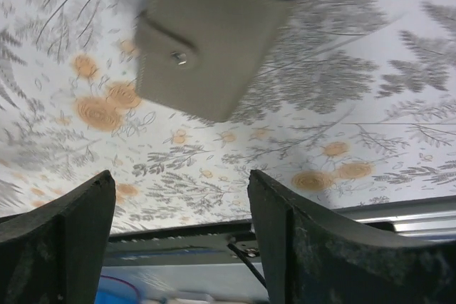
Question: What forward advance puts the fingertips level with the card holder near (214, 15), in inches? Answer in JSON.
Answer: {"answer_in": 3.1}

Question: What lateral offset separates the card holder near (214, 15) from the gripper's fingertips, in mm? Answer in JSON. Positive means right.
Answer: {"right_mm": 18}

